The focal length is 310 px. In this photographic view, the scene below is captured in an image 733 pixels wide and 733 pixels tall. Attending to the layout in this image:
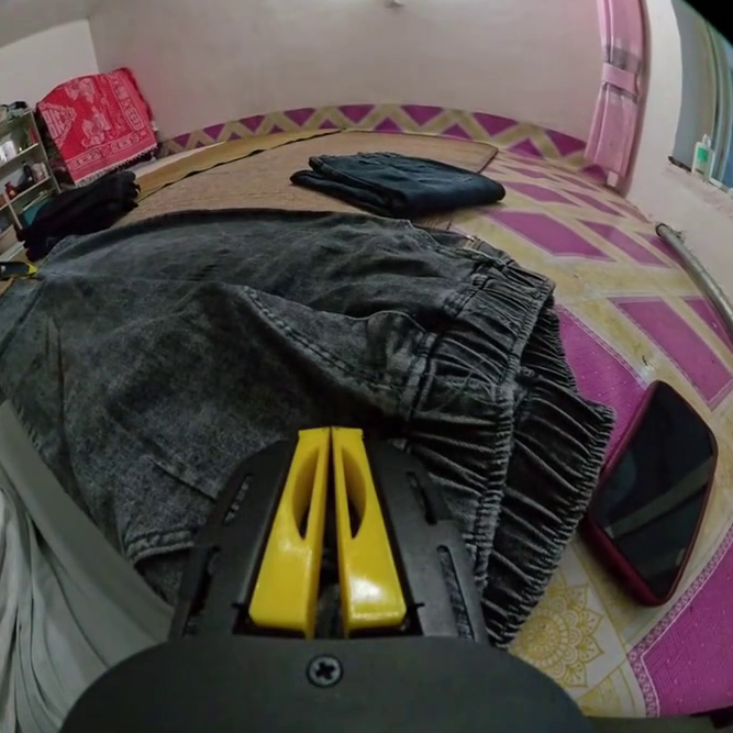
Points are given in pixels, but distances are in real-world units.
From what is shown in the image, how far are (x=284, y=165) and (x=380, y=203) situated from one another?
614 millimetres

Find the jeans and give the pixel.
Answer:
(265, 335)

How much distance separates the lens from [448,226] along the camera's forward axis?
467 millimetres

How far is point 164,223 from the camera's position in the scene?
20.80 inches

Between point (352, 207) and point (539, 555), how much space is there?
541 millimetres

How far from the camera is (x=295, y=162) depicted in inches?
35.71

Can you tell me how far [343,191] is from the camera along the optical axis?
54.0cm

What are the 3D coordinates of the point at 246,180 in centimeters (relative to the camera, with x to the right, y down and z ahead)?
(-30.7, -52.3, 74.8)

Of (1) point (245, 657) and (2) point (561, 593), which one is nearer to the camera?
(1) point (245, 657)

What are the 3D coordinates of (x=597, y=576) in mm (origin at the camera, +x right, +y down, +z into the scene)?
(152, 121, 136)

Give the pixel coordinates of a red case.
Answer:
(656, 497)

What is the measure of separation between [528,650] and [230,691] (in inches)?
6.69

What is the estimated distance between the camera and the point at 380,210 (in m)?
0.477

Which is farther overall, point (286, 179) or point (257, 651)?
point (286, 179)

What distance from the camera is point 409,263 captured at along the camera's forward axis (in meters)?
0.308

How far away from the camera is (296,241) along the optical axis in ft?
1.276

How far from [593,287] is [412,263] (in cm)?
28.2

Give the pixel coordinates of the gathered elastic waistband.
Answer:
[529,390]

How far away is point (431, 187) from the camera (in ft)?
1.553

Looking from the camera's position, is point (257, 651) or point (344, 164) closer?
point (257, 651)
